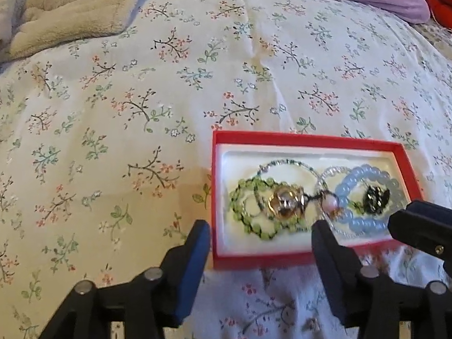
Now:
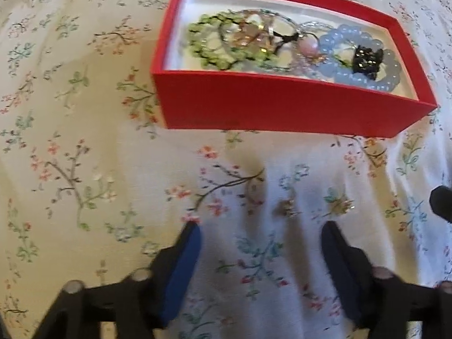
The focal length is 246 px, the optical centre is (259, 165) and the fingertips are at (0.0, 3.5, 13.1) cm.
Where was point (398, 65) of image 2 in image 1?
[401, 193]
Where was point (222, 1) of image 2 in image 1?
[252, 154]
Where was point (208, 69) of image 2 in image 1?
[255, 244]
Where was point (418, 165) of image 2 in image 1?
[416, 266]
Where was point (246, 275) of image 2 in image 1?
out of view
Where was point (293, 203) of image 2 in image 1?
[316, 320]
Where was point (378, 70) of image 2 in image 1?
[385, 208]
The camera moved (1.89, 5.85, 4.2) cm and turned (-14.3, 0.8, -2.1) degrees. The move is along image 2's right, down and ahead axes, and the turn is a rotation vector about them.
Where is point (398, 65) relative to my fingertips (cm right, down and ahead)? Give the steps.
Same point in image 1: (401, 193)
Lens distortion: too large to triangulate
Estimated depth ≈ 16.0 cm
Right of the camera ≈ 10.9 cm
Down from the camera ≈ -7.9 cm
Offset = (right, down, depth) - fingertips = (10.9, -7.9, 16.0) - (0.0, 3.5, 13.1) = (10.9, -11.4, 2.9) cm
Would the fingertips close on that exact spot? no
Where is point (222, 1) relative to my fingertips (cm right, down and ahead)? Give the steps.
Same point in image 1: (252, 154)
Lens distortion: too large to triangulate
Estimated depth ≈ 14.0 cm
Right of the camera ≈ -2.6 cm
Down from the camera ≈ -11.2 cm
Offset = (right, down, depth) - fingertips = (-2.6, -11.2, 14.0) - (0.0, 3.5, 13.1) = (-2.6, -14.7, 0.9) cm
Would the fingertips close on that exact spot? no
